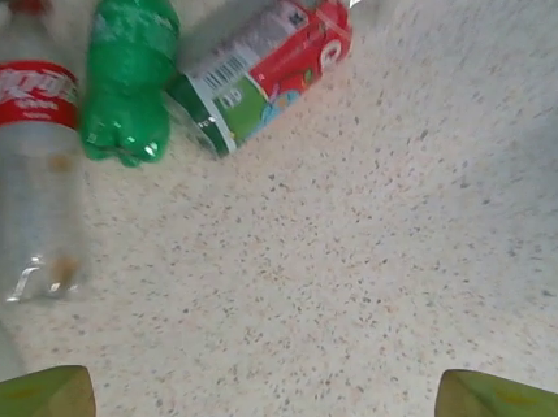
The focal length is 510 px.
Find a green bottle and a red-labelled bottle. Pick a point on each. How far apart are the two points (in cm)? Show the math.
Green bottle: pixel (126, 74), depth ≈ 32.7 cm
Red-labelled bottle: pixel (269, 55), depth ≈ 30.6 cm
Gap across the image ≈ 9.2 cm
Depth gap = 32.7 − 30.6 = 2.1 cm
Total distance = √(gap across the image² + depth gap²) = √(9.2² + 2.1²) = 9.4 cm
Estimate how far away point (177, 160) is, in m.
0.369
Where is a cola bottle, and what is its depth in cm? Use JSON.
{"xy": [33, 185], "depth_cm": 34.4}
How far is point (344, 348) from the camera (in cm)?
32.8
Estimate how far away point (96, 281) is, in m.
0.359
